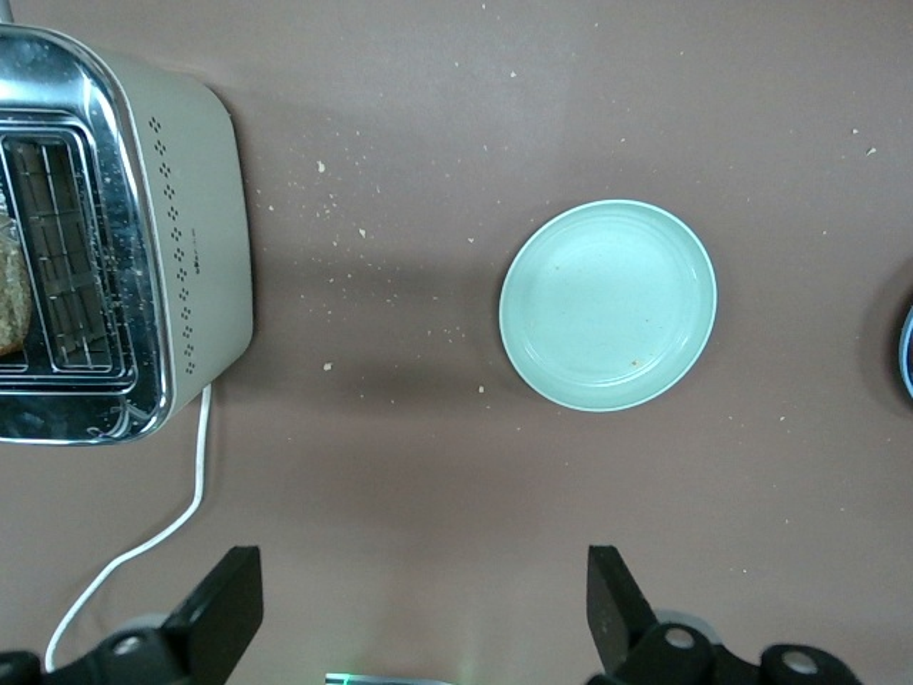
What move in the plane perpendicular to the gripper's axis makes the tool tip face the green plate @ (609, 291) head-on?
right 14.9 cm, up 8.4 cm
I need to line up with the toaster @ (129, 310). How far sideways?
left 19.1 cm
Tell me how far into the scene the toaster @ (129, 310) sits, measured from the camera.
33.3 cm
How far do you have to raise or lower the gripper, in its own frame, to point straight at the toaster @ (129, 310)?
up 7.0 cm
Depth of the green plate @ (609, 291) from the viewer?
51.7 cm
